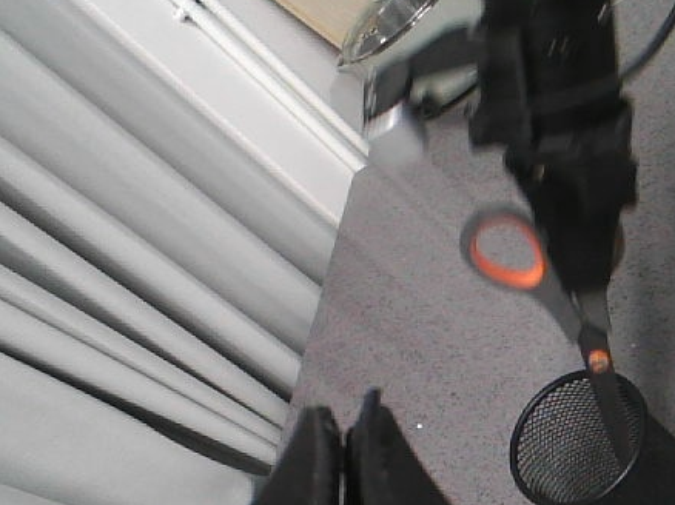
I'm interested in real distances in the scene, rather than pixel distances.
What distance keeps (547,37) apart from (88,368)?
55.5 cm

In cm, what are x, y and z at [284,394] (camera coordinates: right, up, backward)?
(-6.3, -17.0, -90.8)

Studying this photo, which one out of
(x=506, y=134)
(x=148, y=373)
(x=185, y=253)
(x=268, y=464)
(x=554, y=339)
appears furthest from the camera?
(x=185, y=253)

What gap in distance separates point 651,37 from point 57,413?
685 millimetres

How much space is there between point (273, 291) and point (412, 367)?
11.33 inches

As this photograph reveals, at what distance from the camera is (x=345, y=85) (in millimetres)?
1163

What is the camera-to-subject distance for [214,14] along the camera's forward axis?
1.040 m

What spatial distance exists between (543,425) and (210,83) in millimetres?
715

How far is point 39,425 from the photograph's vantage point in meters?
0.684

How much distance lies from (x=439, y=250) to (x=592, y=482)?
394 mm

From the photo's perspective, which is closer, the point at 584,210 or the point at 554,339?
the point at 584,210

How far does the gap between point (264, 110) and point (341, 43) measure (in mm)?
175

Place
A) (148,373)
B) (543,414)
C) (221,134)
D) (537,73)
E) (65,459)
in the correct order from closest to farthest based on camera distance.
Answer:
1. (537,73)
2. (543,414)
3. (65,459)
4. (148,373)
5. (221,134)

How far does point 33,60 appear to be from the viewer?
0.847 m

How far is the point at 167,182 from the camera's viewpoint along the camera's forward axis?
91.5 centimetres

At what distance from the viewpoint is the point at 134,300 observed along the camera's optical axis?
2.568ft

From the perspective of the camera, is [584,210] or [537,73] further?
[584,210]

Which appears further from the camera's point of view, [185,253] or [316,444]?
[185,253]

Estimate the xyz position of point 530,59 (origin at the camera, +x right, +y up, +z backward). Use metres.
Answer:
(0.080, 0.080, -0.313)

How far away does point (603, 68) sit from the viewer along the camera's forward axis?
31.3cm

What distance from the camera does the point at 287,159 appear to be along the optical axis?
108.7cm

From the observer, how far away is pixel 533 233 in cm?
40.1

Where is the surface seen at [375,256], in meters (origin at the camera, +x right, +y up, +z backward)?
(0.046, -0.005, -0.928)
